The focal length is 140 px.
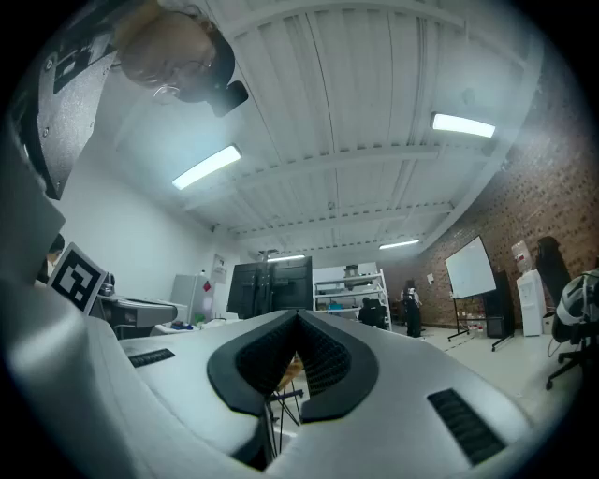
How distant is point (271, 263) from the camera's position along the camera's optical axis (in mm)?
1834

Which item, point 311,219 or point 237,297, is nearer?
point 237,297

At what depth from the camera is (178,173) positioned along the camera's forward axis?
1.850 meters

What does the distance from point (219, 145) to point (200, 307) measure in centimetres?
247.9

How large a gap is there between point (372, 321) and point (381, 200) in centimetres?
244.5

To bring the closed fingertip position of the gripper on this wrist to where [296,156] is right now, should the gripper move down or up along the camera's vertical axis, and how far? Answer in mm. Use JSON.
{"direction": "up", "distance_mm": 1231}

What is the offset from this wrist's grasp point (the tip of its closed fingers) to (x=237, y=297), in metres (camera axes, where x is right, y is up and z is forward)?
(-0.844, -0.743, 1.661)

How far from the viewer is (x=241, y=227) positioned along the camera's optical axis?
3.464m

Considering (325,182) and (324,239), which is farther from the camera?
(324,239)

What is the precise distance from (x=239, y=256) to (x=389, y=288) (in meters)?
5.027

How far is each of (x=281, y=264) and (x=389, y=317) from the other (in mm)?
3284

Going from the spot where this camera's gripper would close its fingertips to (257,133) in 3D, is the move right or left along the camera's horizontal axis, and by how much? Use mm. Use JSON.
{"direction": "left", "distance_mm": 517}

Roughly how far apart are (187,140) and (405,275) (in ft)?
21.579

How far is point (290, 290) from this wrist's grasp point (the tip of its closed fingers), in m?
1.560

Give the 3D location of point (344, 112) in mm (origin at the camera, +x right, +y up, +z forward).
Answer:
(527, 1481, 1280)

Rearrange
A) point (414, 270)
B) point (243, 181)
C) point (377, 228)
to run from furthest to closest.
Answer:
point (414, 270) > point (377, 228) > point (243, 181)

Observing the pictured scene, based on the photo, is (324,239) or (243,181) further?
(324,239)

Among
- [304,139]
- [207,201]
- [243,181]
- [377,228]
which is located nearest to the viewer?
[304,139]

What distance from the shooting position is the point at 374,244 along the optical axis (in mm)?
4332

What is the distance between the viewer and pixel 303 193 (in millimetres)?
2486

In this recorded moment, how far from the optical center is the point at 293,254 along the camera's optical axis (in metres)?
4.803

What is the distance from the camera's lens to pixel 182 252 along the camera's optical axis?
7.504 feet

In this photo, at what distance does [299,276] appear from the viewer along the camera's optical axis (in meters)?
1.626

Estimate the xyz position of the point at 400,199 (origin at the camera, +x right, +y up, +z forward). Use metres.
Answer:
(2.111, 0.843, 2.558)

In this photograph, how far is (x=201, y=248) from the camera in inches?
108.13

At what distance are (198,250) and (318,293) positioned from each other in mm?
3632

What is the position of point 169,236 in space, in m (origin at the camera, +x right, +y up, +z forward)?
(-2.397, 0.066, 2.082)
